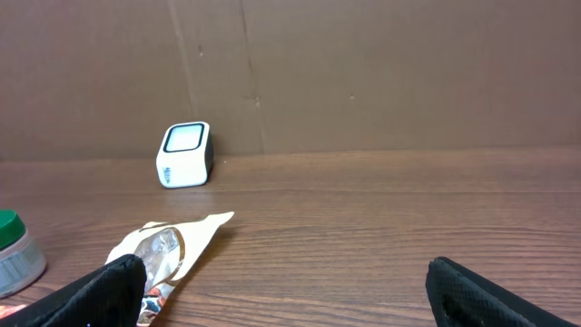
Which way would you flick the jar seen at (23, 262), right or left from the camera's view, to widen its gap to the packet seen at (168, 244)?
Left.

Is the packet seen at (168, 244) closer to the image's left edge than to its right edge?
Yes.

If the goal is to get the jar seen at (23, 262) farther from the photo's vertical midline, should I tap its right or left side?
Right.

